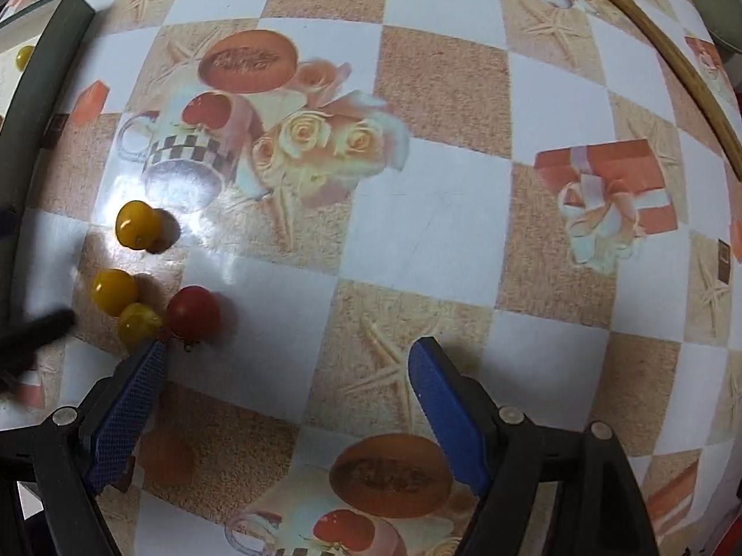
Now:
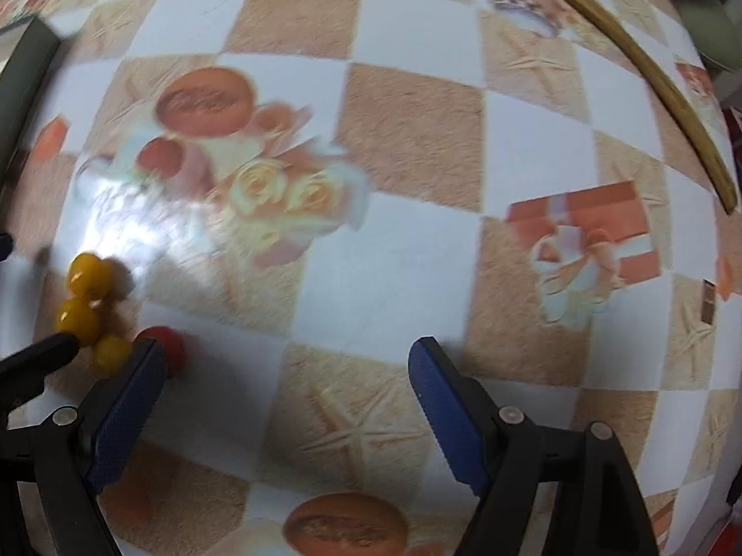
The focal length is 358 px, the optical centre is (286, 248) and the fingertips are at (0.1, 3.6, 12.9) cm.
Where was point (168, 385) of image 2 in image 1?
[215, 330]
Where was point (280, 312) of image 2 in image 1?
[330, 248]
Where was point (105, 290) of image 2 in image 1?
[153, 237]
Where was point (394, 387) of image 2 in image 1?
[439, 321]
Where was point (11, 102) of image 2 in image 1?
[47, 71]
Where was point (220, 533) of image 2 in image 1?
[265, 484]
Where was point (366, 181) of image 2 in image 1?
[405, 129]
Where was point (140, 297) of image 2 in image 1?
[189, 243]
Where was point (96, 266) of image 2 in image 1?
[145, 213]
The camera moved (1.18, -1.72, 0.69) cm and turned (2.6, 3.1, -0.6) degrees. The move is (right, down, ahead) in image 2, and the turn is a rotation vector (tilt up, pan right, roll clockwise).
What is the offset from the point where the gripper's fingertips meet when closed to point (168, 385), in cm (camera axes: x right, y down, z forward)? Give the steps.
Same point in image 1: (215, 330)
Lens distortion: too large to triangulate
Estimated depth ≈ 13.6 cm
Right of the camera ≈ -4.9 cm
Down from the camera ≈ 5.7 cm
Offset = (right, down, depth) - fingertips = (-4.9, 5.7, 13.6) - (0.1, 3.6, 12.9) = (-5.0, 2.1, 0.7) cm
Between the fingers? no
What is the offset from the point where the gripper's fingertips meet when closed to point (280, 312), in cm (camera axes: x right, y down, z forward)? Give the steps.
Same point in image 1: (330, 248)
Lens distortion: small
Corrected for the turn = (330, 248) rotated by (-2.6, -3.1, 0.6) degrees = (310, 265)
Shift in y = 265 - 312 = -47 px
Pixels from centre = 265 - 248 = 17 px
Depth = (focal length · move down - pixels from centre · move ahead) / shift = (358 · (-1.72) - 17 · 0.69) / (-47) = (-615.76 - 11.73) / (-47) = -627.49 / (-47) = 13.4 cm
Right of the camera = (x - centre x) · depth / focal length = (280 - 286) · 13.4 / 358 = -0.2 cm
Down from the camera = (y - centre y) · depth / focal length = (312 - 248) · 13.4 / 358 = 2.4 cm
Offset = (right, down, depth) - fingertips = (-0.2, 2.4, 13.4) - (0.1, 3.6, 12.9) = (-0.3, -1.2, 0.5) cm
Between the fingers? maybe
